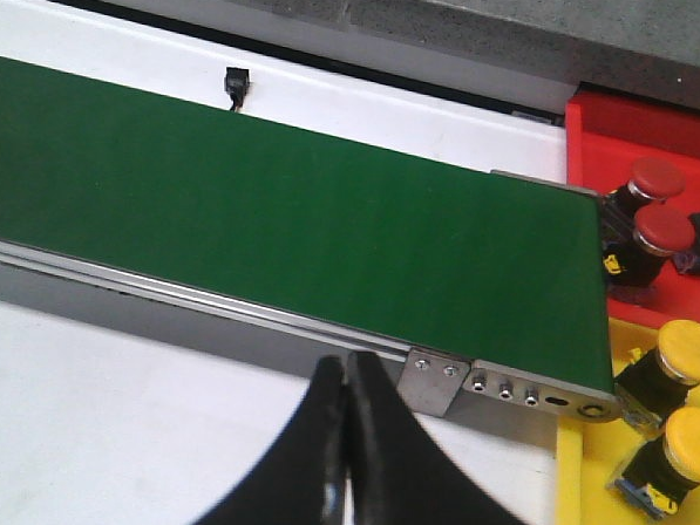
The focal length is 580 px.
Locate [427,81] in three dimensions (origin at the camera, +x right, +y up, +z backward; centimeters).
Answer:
(7.5, 17.7, -56.0)

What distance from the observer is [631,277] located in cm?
39.9

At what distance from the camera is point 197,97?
1.699 feet

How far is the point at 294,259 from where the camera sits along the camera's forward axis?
0.34m

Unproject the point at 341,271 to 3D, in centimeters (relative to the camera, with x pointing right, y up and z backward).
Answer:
(-0.5, -0.5, -33.4)

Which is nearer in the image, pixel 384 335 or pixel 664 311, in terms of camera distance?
pixel 384 335

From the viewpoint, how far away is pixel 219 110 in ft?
1.32

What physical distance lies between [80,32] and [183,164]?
0.29m

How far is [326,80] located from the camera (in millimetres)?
554

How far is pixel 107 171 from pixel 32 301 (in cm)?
9.5

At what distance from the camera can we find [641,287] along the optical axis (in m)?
0.41

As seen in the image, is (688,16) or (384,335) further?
(688,16)

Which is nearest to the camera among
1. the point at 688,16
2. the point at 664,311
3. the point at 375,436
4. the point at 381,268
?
the point at 375,436

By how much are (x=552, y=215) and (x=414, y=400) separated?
0.15 metres

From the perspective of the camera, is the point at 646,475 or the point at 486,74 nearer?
the point at 646,475

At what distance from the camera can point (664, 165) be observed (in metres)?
0.41

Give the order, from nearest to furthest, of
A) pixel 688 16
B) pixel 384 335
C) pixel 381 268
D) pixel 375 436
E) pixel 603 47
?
pixel 375 436
pixel 384 335
pixel 381 268
pixel 603 47
pixel 688 16

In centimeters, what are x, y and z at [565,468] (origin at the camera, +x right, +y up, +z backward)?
(11.7, -11.1, -32.1)

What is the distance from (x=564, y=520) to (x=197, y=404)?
0.21 metres

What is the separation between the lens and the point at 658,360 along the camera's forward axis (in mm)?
326

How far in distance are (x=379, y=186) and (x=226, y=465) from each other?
192 mm

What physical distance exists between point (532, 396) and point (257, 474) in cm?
26.3

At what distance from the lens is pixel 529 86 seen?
21.01 inches
